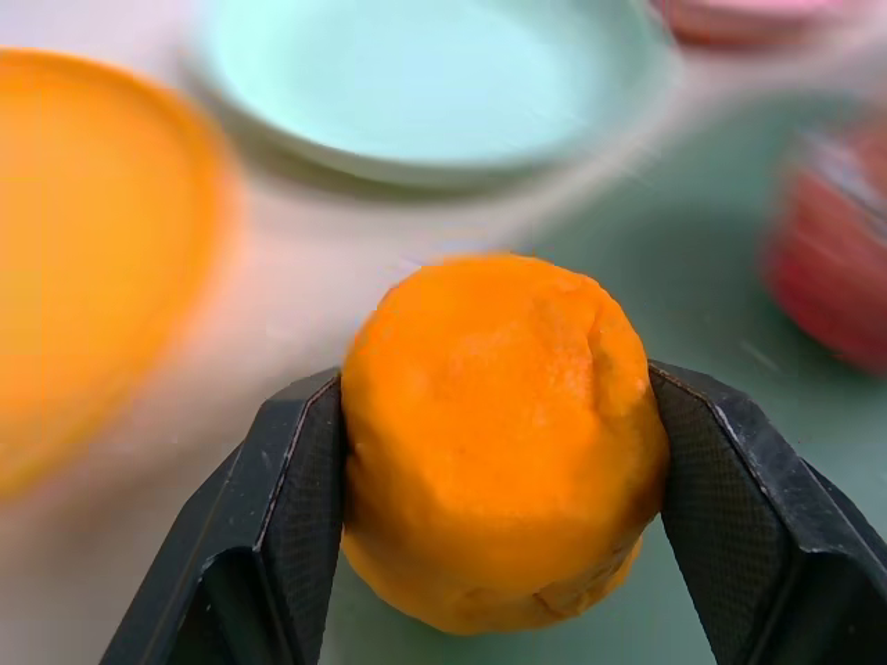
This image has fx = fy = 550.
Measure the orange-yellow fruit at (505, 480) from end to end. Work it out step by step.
Physical size ≈ 6.5 cm
Opposite edges: (503, 255), (507, 629)
Apparent size = √((507 − 503)² + (629 − 255)²) = 374 px
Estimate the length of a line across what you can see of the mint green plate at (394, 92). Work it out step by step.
Physical size ≈ 17.1 cm
Opposite edges: (216, 92), (656, 92)
Apparent size = 656 − 216 = 440 px
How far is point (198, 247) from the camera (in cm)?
17.3
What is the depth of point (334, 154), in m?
0.184
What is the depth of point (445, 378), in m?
0.085
